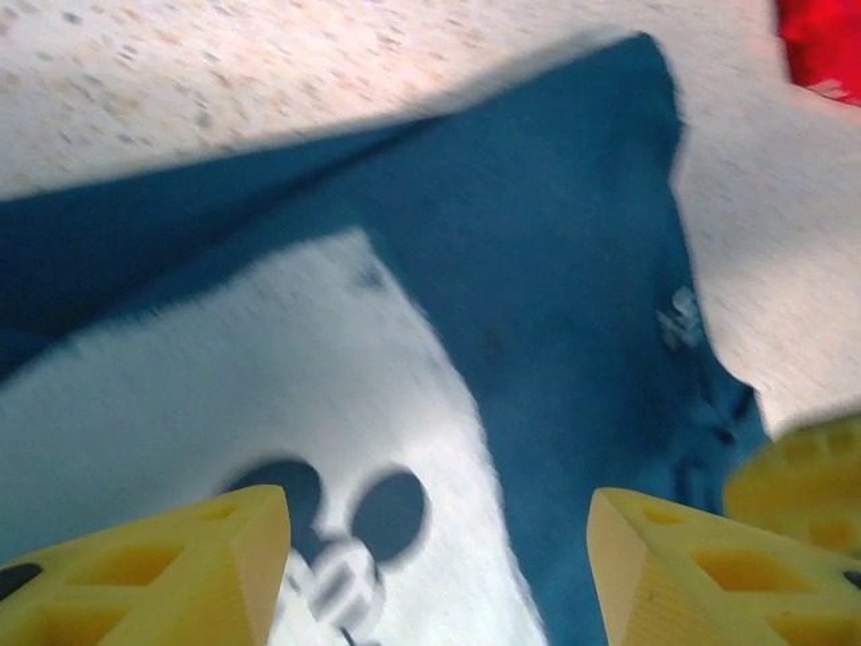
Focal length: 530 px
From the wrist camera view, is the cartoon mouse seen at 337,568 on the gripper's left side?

Yep

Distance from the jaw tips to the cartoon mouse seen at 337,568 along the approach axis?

2.1 cm

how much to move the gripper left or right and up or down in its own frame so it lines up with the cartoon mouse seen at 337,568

2.5 cm left, then 4.2 cm down

